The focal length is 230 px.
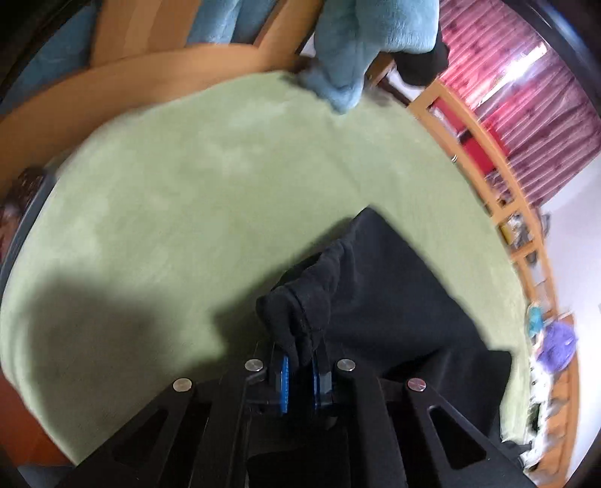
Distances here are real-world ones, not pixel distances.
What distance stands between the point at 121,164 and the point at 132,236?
68 mm

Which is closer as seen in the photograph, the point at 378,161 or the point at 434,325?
the point at 434,325

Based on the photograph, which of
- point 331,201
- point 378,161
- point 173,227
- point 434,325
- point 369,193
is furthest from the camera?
point 378,161

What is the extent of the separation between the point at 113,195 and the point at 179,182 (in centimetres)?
5.2

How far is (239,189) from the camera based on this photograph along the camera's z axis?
0.177 m

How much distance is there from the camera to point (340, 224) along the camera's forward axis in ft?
0.749

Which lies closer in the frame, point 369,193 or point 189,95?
point 189,95

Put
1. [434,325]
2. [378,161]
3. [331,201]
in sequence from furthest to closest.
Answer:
1. [378,161]
2. [331,201]
3. [434,325]

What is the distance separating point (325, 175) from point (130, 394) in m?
0.270

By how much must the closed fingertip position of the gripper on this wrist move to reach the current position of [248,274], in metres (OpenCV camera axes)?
(-0.032, -0.026, 0.020)

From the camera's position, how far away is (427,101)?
67.8 cm

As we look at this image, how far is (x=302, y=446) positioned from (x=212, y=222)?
0.510 ft

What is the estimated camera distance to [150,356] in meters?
0.098

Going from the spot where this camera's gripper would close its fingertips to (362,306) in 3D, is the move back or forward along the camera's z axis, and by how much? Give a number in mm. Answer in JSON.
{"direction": "forward", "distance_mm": 34}

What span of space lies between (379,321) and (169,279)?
0.491ft

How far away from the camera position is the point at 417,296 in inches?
7.62

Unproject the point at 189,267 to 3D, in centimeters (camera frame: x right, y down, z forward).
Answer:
(-6.6, 0.4, 13.1)

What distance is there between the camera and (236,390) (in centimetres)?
6.1

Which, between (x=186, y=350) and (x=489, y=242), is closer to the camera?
(x=186, y=350)

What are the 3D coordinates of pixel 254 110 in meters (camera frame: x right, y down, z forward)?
(-0.054, -0.188, 0.240)

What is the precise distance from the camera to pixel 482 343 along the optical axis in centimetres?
21.6

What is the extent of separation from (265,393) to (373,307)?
124 millimetres

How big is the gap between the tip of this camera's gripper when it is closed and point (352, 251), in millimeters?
78

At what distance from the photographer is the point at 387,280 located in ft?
0.610

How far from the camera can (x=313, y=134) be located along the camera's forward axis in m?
0.282

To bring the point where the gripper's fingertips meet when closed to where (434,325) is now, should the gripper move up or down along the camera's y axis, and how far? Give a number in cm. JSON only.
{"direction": "down", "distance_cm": 2.7}

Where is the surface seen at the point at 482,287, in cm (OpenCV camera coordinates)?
(44.7, 6.4, 42.0)
